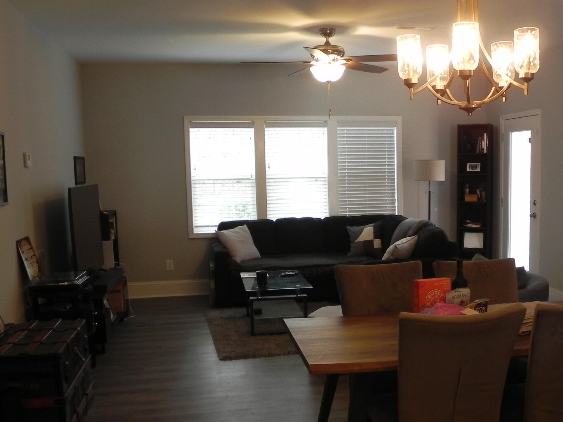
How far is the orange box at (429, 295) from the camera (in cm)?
333.4
